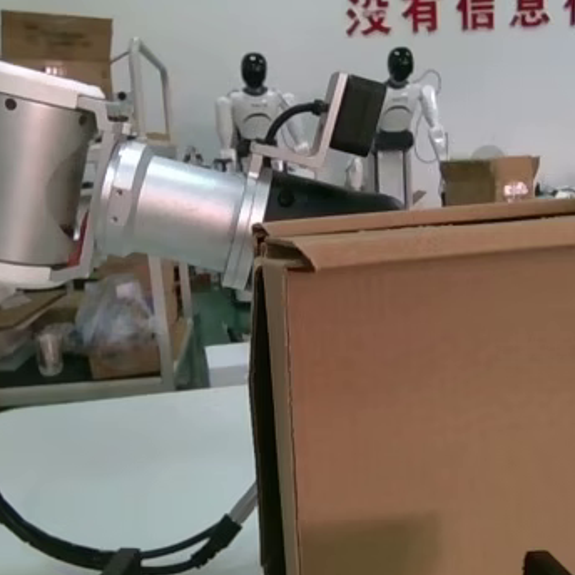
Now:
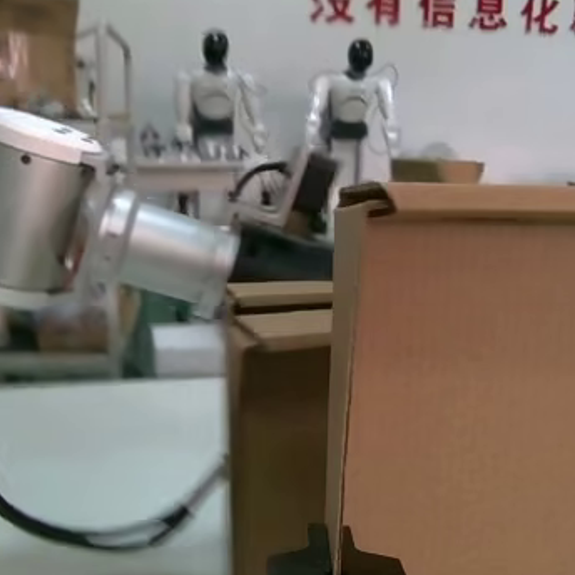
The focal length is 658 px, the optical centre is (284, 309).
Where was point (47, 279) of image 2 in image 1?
[51, 253]
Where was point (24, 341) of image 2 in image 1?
[77, 369]
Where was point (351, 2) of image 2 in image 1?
[387, 13]
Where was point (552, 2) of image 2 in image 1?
out of view
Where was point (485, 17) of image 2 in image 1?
[526, 14]
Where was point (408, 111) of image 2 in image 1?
[454, 115]
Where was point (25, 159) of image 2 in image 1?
[11, 104]
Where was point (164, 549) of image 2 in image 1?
[208, 570]
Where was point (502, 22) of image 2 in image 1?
[544, 17]
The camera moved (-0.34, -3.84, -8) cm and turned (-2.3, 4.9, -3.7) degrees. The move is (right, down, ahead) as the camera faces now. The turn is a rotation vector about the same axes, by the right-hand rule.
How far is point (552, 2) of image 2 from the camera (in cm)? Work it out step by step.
Same point in image 1: out of view, so can't triangulate
Depth by eye ≈ 423.1 cm
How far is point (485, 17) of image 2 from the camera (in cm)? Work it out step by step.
Same point in image 1: (526, 14)
Lens distortion: small
With the camera's turn undone = (526, 14) rotated by (2.3, -4.9, 3.7) degrees = (487, 5)
Parallax in y = 5 - 17 = -12 px
Pixels from centre = 5 - 309 = -304 px
Depth = (focal length × move down - pixels from centre × move ahead) / parallax = (658 × (-3.84) - (-304) × (-8)) / (-12) = (-2526.72 - 2432) / (-12) = -4958.72 / (-12) = 413.2 cm
